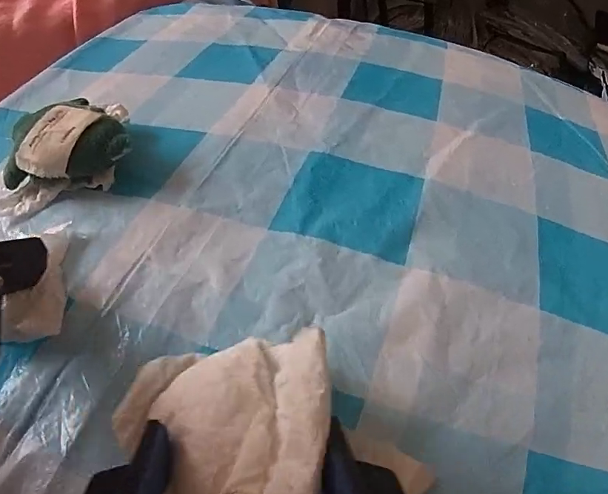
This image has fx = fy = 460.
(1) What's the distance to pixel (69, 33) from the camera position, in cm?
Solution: Approx. 34.1 cm.
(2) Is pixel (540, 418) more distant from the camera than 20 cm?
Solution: Nope.
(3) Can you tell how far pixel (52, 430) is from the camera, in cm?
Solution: Approx. 11.5 cm.
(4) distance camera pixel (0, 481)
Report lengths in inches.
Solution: Approx. 4.0 in.
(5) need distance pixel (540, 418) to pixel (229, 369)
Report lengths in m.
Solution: Approx. 0.099 m.
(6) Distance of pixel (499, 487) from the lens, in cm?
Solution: Approx. 10.9 cm.
